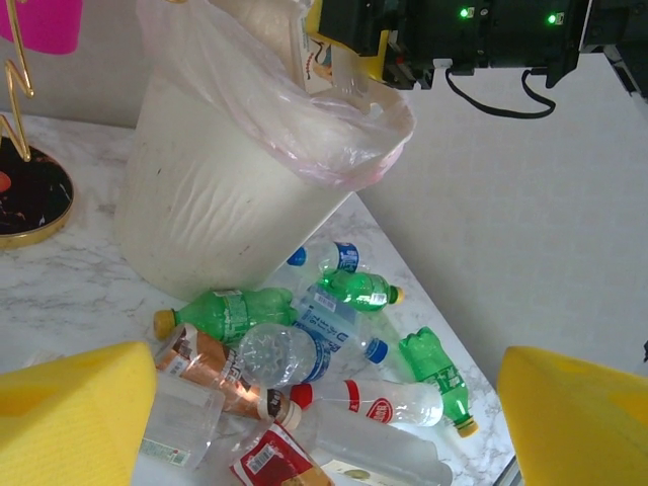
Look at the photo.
In this picture, how far from the camera is the spot at pixel <352, 472>? -> 420 mm
So which is further, the spot at pixel <126, 359> or the spot at pixel <98, 180>? -> the spot at pixel <98, 180>
Who's farther from the camera here, the spot at pixel <286, 79> or the spot at pixel <204, 343>? -> the spot at pixel <204, 343>
